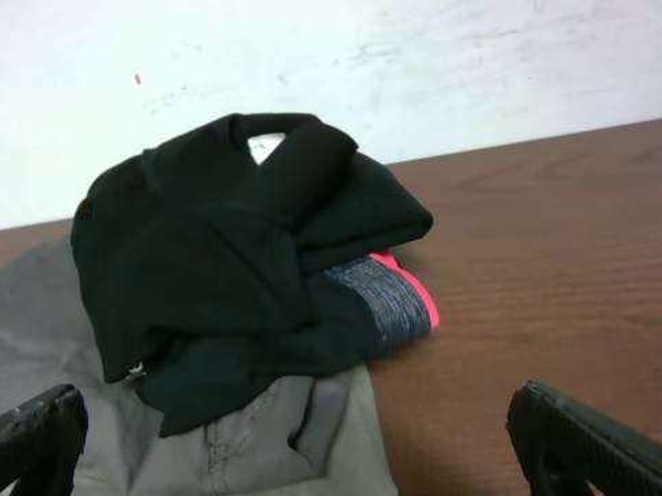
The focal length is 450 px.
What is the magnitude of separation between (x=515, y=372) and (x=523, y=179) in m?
0.291

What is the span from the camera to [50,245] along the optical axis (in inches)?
13.28

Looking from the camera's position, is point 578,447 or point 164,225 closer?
point 578,447

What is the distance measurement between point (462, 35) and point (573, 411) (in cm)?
54.9

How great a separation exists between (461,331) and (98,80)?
19.79 inches

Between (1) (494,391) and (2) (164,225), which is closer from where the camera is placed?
(2) (164,225)

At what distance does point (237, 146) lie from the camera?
0.304m

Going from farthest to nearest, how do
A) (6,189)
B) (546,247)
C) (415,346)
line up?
(6,189), (546,247), (415,346)

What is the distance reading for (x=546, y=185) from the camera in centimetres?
50.7

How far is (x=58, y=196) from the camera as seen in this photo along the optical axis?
60.2 cm

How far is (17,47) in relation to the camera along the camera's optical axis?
50.1 centimetres

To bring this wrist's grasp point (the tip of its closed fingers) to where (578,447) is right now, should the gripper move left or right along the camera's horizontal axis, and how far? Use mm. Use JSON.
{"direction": "right", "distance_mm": 48}

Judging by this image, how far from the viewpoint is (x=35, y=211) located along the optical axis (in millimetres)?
612

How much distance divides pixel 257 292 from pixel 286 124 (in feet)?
0.461

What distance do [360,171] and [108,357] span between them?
0.660 feet

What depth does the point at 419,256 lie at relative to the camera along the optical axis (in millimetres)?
425

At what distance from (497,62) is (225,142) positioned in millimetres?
405

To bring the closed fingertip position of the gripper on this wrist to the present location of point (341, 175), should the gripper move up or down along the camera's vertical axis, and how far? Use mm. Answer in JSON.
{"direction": "up", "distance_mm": 83}

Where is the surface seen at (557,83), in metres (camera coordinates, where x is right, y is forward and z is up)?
(0.283, 0.579, 0.207)

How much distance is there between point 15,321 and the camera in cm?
27.3

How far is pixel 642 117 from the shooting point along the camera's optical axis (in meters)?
0.613

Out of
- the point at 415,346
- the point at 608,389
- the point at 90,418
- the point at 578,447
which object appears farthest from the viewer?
the point at 415,346

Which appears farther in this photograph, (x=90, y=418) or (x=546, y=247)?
(x=546, y=247)

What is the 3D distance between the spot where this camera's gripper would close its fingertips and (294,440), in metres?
0.136

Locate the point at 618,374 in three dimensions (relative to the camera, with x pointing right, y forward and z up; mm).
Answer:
(178, 290, -79)

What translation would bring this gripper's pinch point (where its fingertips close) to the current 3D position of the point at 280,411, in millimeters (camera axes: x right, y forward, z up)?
(-17, 125, -47)

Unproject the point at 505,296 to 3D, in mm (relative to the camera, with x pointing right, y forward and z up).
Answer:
(137, 363, -39)
